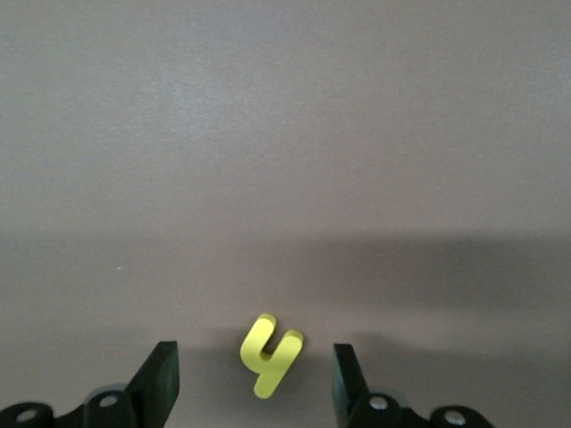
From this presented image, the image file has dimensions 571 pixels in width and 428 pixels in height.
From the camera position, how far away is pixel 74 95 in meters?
0.190

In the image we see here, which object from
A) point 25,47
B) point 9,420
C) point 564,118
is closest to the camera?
point 9,420

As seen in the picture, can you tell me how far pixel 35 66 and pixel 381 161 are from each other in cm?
16.9

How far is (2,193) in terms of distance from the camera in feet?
0.652

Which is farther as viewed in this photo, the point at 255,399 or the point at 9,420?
the point at 255,399

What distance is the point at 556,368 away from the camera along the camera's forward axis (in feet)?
0.573

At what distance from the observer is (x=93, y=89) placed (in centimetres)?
18.9

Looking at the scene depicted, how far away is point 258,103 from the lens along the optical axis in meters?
0.180

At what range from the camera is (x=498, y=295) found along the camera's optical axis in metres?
0.175

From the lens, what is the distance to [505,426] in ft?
0.588

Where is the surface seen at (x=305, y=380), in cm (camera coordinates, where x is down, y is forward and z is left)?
(7.8, 18.8, -0.9)

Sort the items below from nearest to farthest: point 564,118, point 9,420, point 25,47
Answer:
point 9,420 < point 564,118 < point 25,47

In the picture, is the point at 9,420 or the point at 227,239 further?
the point at 227,239

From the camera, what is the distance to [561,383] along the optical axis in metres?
0.175

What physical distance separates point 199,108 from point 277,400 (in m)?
0.140

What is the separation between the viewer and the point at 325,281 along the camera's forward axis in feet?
0.602

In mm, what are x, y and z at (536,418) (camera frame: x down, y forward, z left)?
(90, 177, -111)

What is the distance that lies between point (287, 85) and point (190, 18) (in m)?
0.054

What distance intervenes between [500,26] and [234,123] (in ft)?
0.389

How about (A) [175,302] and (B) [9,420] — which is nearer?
(B) [9,420]

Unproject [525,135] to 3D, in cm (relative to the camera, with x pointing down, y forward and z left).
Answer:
(-3.3, 16.8, -10.0)

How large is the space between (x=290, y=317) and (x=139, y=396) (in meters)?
0.082
